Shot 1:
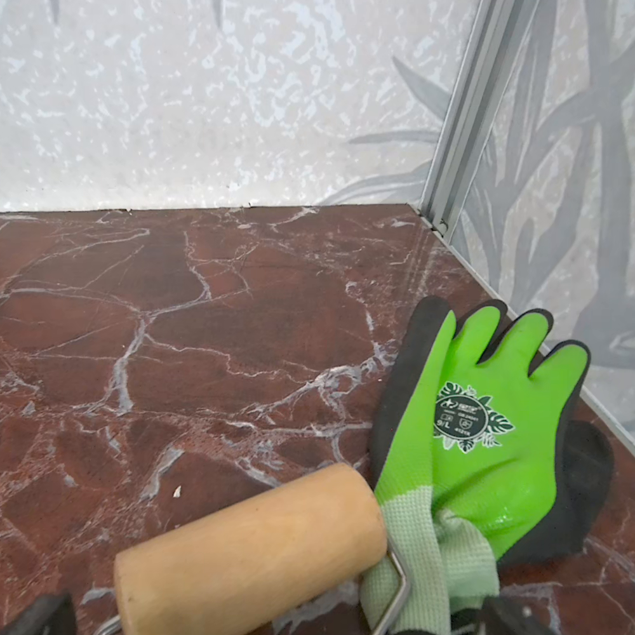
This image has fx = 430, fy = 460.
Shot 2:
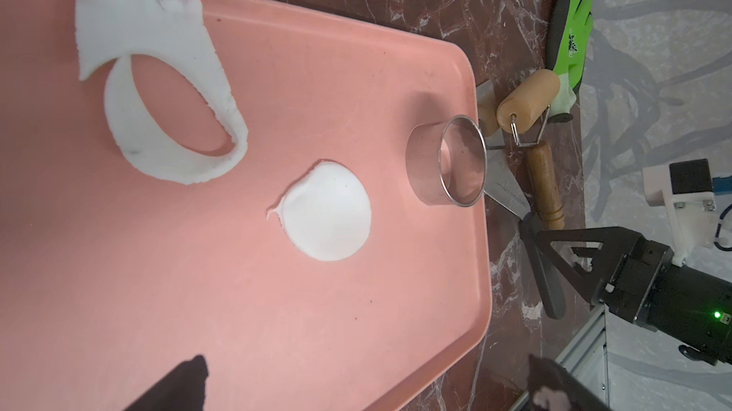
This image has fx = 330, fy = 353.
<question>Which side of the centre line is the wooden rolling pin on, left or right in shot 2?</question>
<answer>right</answer>
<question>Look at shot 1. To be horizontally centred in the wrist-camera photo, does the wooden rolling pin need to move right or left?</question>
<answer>right</answer>
